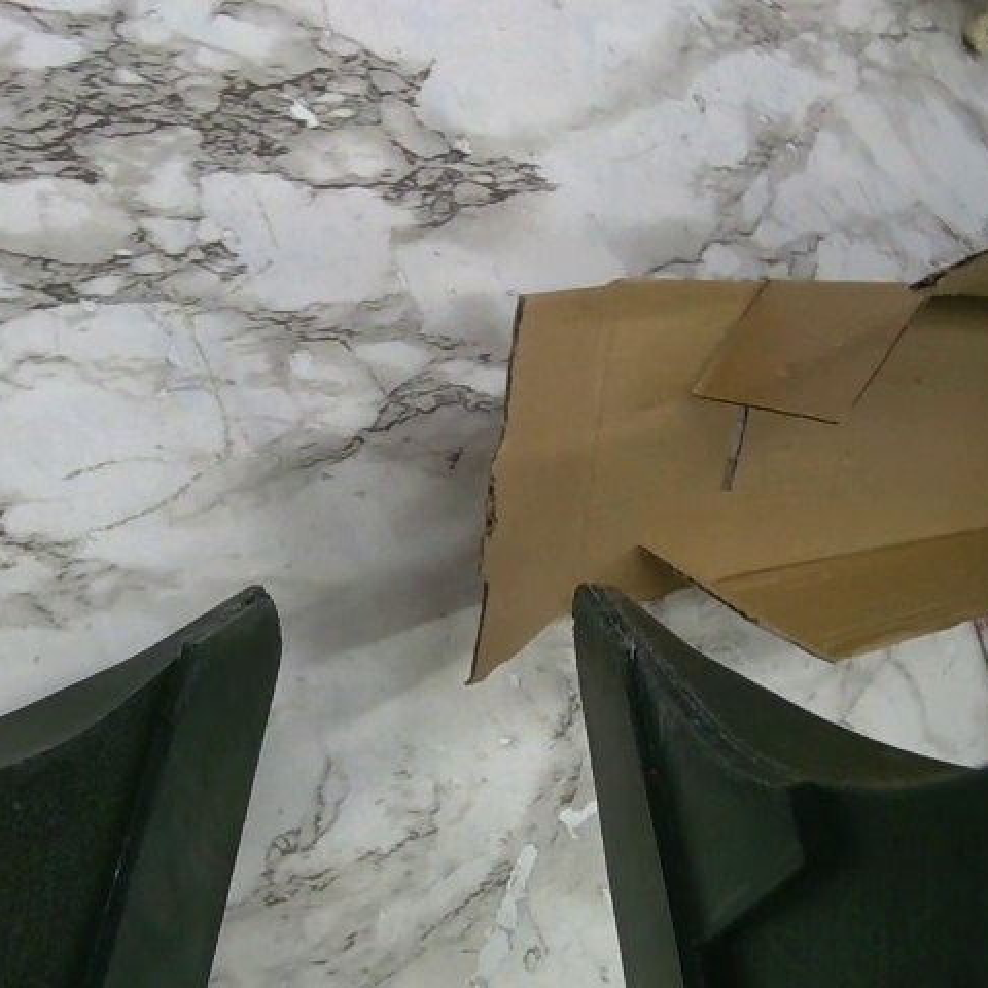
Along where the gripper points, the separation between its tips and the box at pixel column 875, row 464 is 99 mm.
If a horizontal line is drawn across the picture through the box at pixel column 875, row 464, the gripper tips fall below it.
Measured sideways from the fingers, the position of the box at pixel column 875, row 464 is 145 mm to the right.
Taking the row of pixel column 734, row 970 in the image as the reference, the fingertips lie above it.
